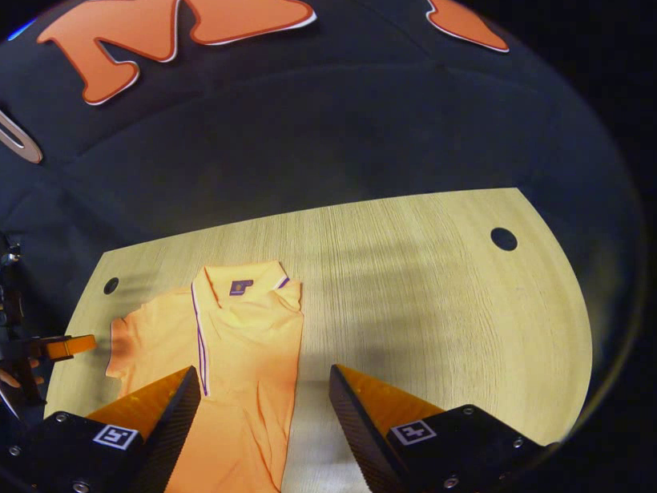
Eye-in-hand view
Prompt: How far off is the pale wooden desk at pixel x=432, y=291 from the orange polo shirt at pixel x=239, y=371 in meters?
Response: 0.276 meters

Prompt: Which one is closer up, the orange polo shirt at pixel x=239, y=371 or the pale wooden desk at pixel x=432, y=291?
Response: the orange polo shirt

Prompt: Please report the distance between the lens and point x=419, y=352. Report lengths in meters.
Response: 0.270 meters

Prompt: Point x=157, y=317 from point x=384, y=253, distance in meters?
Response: 0.401 meters

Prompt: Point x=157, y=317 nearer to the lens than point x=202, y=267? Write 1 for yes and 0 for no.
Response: 1

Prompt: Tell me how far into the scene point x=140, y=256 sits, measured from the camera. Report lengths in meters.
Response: 0.491 meters

